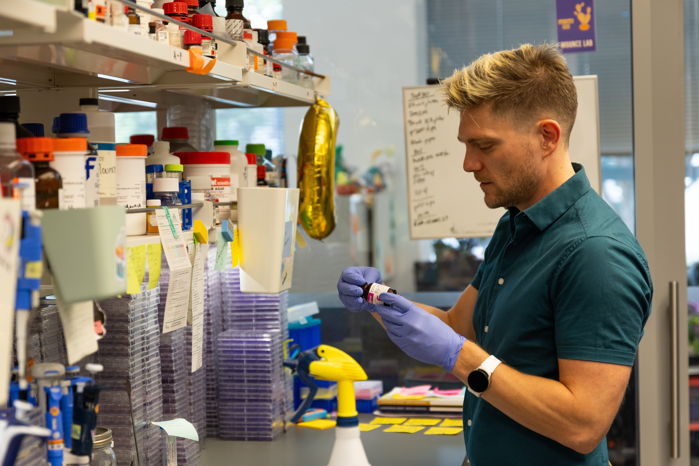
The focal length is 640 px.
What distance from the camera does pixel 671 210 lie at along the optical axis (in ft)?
7.50

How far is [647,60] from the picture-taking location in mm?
2283

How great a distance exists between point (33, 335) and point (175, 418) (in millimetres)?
536

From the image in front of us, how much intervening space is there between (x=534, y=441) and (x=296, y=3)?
76.3 inches

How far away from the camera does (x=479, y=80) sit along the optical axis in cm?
135

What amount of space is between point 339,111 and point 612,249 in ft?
5.10

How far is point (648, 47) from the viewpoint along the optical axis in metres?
2.29

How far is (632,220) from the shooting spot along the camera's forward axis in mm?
2348

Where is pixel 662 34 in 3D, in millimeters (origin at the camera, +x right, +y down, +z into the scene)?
(1110, -702, 2275)

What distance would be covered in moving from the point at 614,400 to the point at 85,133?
3.36 feet

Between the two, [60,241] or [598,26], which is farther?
[598,26]

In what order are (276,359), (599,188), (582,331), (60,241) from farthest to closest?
(599,188), (276,359), (582,331), (60,241)

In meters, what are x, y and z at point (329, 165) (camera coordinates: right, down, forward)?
(-0.06, -0.21, 1.98)

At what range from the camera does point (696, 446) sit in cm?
257

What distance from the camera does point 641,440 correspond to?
2.31 metres

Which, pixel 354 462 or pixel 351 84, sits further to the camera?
pixel 351 84

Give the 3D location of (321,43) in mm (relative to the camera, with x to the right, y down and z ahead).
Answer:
(-111, -757, 2561)

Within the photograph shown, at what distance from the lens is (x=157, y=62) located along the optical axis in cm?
116

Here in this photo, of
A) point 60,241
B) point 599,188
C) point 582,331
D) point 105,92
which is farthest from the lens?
point 599,188

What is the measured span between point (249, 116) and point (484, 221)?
3.35 feet

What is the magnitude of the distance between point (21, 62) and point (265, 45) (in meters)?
0.71

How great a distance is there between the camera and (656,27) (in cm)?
229
